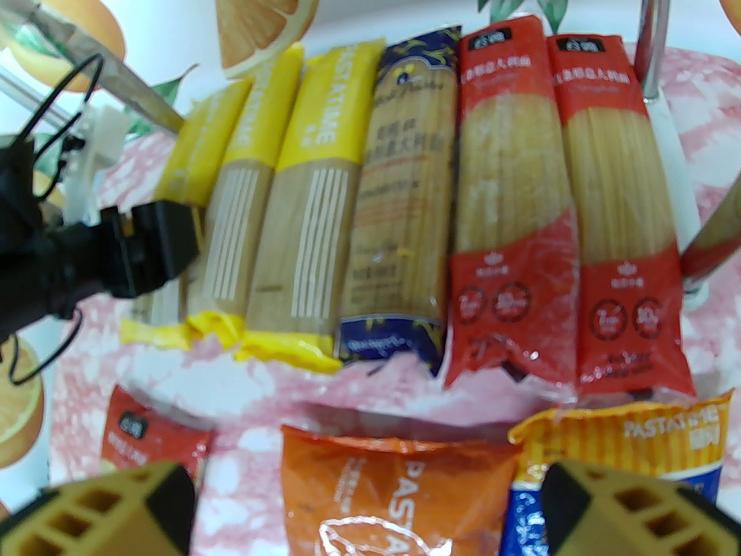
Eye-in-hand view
Input: Sideways, where's the orange bag near (393, 525) compared to the fingertips (mm)?
Output: Right 15 mm.
Input: Please report the distance between the lens and the orange bag near (393, 525). Measure in mm.
Output: 239 mm.
Input: depth of the yellow spaghetti pack near (673, 443)
Measure in mm.
Output: 193 mm.
Input: Give the up/down error between the gripper's forward axis and the orange bag near (393, 525), measured in the wrist camera view. Measure in mm.
Output: Down 160 mm.
